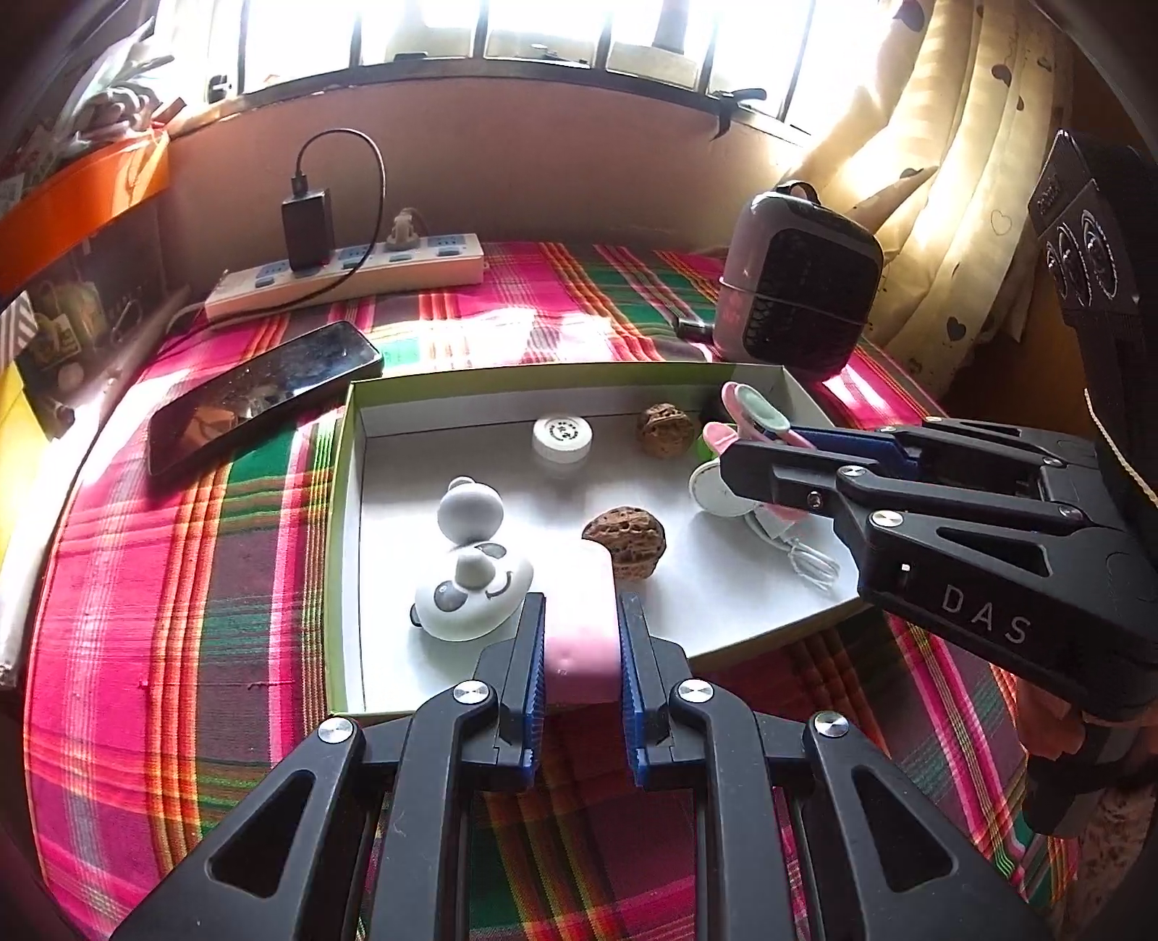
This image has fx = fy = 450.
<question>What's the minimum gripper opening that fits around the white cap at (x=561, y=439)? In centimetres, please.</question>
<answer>Approximately 2.6 centimetres</answer>
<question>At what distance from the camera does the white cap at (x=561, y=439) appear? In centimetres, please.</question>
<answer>Approximately 19.6 centimetres</answer>
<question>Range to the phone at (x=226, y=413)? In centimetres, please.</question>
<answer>Approximately 19.2 centimetres</answer>
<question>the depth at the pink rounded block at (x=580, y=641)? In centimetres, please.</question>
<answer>Approximately 9.9 centimetres</answer>
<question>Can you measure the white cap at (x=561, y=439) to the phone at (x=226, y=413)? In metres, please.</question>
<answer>Approximately 0.193 metres</answer>
